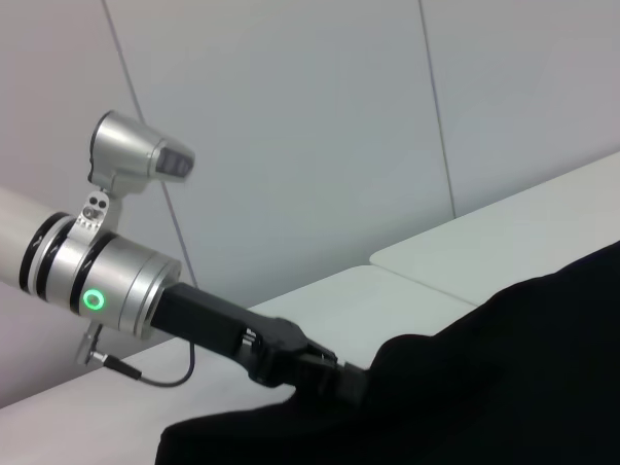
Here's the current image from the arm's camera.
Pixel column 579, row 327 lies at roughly 534mm from the camera.
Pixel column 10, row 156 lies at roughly 671mm from the camera.
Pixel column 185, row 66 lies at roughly 722mm from the camera.
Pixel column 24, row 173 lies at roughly 679mm from the camera.
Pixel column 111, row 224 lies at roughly 441mm from the camera.
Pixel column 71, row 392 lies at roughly 672mm from the camera.
